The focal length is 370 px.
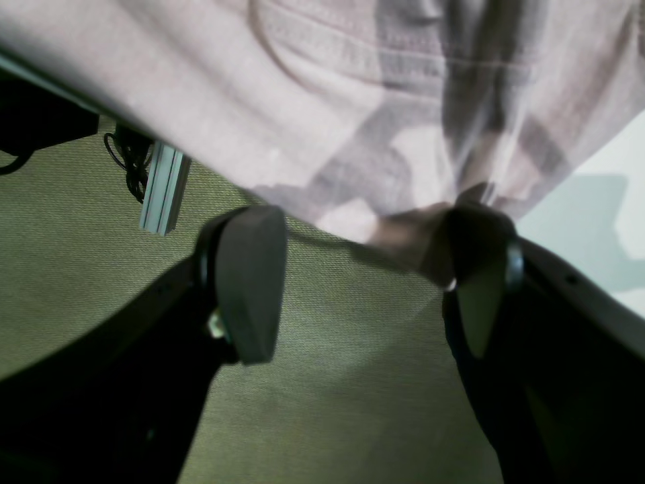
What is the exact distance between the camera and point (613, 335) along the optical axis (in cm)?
5.2

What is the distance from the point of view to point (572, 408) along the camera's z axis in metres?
0.062

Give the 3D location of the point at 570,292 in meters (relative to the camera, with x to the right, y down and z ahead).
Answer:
(0.046, 0.010, 0.064)

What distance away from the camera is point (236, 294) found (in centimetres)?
8.4

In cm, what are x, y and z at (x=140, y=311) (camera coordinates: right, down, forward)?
(-3.4, 1.3, 7.4)

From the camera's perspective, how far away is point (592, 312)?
0.058m

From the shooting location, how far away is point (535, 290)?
0.232 feet

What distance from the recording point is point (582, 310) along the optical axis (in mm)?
59

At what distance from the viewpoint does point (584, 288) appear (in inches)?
2.57

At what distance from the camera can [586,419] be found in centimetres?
5.9

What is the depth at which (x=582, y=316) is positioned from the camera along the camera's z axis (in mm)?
59

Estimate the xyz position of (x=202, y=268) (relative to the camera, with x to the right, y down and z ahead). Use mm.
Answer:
(-26, 6, 83)
